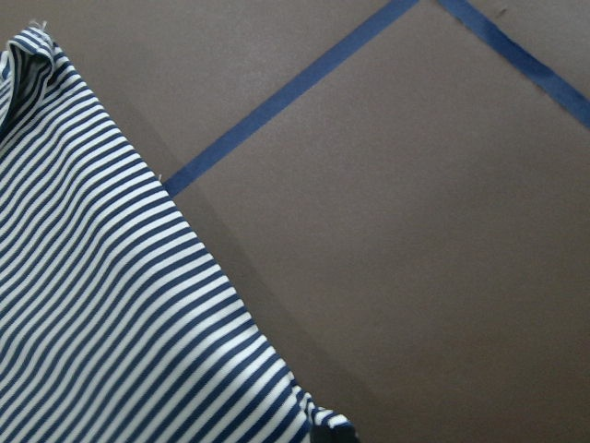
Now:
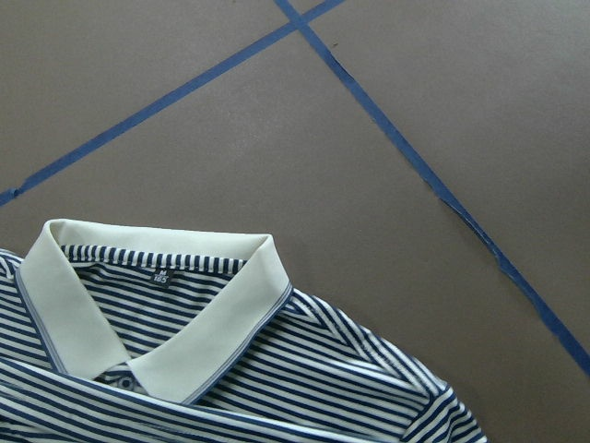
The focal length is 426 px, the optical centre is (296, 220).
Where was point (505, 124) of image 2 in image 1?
out of view
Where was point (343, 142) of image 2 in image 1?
[545, 189]
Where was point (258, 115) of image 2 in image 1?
[379, 155]
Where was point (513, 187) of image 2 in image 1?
out of view
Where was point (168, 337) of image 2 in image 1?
out of view
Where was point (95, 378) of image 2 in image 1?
out of view
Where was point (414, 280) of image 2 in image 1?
out of view
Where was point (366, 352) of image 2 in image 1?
out of view
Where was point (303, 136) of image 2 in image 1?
[467, 184]
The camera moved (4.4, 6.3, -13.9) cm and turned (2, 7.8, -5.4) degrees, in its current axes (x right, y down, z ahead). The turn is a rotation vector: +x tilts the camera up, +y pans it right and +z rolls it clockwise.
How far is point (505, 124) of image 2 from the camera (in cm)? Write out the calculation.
In image 1: out of view, so can't triangulate
Estimated depth ≈ 33.3 cm
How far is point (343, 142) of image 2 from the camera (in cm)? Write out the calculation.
In image 1: (545, 189)
Lens distortion: small
With the camera's turn undone = (545, 189) rotated by (-2, -7.8, 5.4) degrees = (473, 225)
Parallax in x = 473 − 343 = 130 px
Pixels from centre = 473 − 296 = 177 px
Depth = (focal length × move right − pixels from centre × move ahead) / parallax = (426 × 4.4 − 177 × (-13.9)) / 130 = (1874.4 − (-2460.3)) / 130 = 4334.7 / 130 = 33.3 cm
